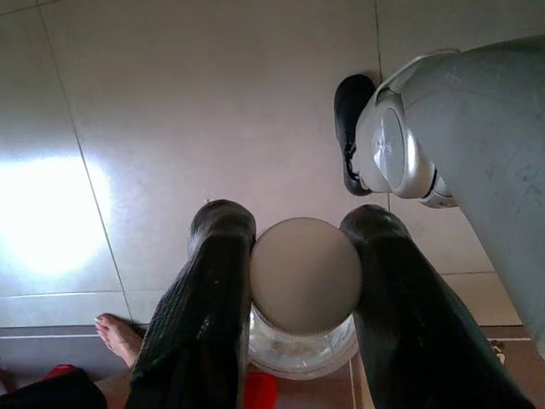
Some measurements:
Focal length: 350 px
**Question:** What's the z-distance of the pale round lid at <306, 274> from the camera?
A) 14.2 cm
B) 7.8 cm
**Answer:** B

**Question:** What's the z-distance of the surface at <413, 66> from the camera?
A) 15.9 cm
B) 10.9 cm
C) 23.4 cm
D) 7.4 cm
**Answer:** C

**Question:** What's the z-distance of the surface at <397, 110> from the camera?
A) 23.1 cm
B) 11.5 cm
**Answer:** A

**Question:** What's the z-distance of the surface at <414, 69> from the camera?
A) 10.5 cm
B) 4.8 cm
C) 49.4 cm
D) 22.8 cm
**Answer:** D

